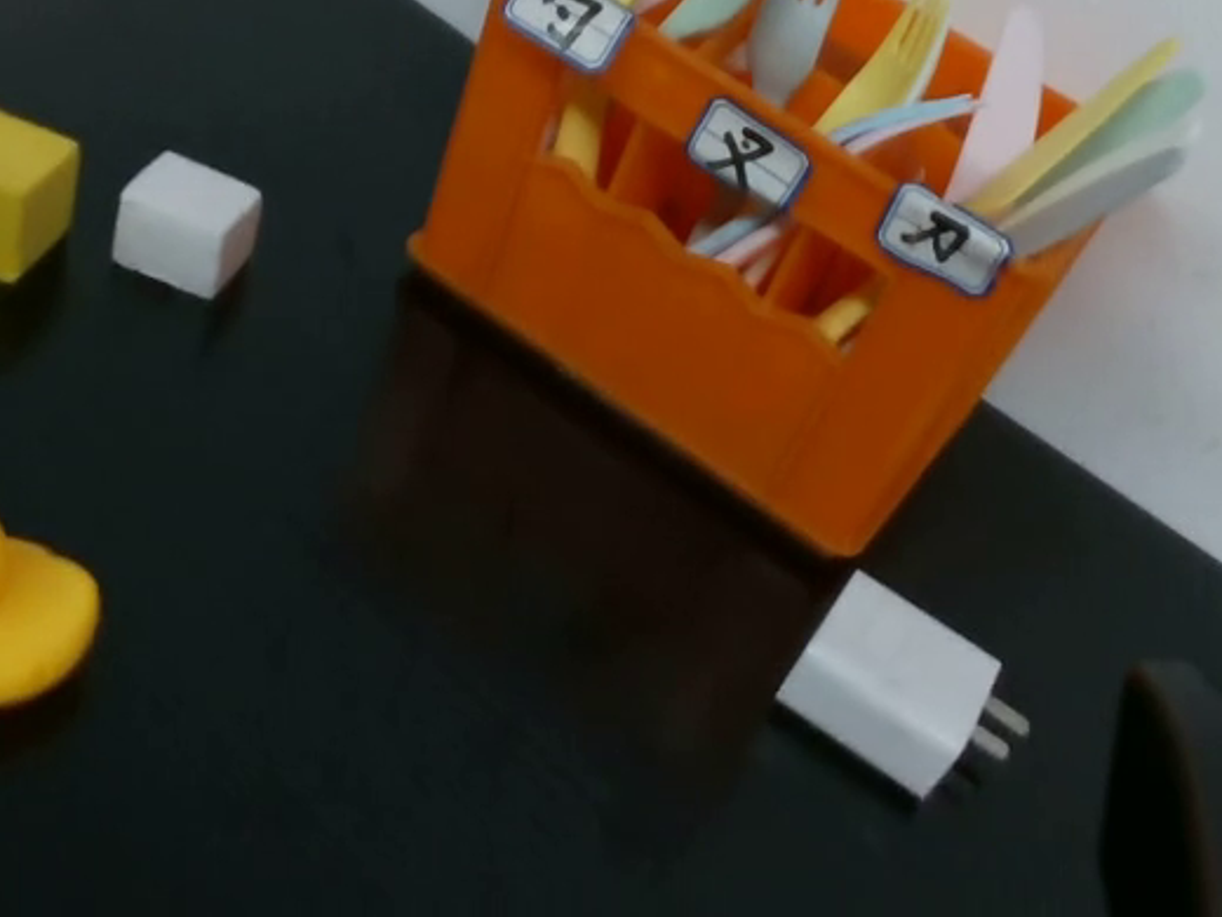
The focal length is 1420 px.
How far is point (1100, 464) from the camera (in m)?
0.58
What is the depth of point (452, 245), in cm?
49.9
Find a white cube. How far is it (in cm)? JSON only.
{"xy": [191, 222], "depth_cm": 45.3}
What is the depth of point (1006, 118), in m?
0.45
